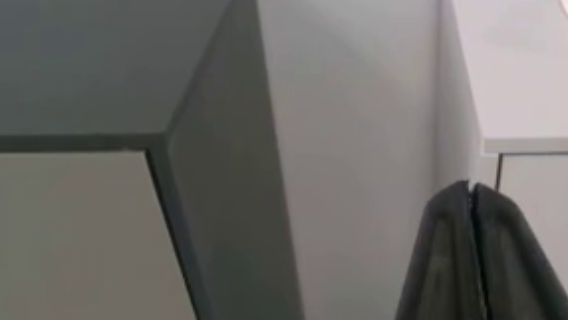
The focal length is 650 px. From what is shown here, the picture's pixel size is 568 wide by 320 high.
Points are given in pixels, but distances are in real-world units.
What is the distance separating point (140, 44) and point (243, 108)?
0.351 feet

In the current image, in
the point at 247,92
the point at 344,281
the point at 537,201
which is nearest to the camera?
the point at 537,201

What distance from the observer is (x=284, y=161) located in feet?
2.290

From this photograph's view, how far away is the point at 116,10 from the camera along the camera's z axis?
0.510 m

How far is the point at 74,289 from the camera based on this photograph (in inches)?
17.07

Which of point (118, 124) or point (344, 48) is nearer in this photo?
point (118, 124)

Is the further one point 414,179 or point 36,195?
point 414,179

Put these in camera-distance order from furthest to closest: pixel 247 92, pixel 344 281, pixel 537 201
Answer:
pixel 344 281 > pixel 247 92 > pixel 537 201

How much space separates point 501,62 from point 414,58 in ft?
0.714

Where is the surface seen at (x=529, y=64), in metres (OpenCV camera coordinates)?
(0.153, -0.061, 0.393)

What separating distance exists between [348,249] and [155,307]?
35.4cm

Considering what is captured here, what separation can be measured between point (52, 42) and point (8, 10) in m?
0.077

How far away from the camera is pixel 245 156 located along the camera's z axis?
0.550m

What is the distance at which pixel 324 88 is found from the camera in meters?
0.644

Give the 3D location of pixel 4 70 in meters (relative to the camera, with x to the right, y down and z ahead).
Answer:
(-0.166, -0.052, 0.447)

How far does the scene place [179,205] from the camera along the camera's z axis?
15.38 inches

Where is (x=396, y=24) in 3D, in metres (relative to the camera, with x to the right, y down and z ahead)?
(0.103, -0.122, 0.599)

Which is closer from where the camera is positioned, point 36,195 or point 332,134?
point 36,195

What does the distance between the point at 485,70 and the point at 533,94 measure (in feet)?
0.125

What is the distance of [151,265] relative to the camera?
0.415m

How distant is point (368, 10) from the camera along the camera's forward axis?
59.7cm

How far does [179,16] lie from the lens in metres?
0.492

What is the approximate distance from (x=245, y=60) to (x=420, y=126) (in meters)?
0.194
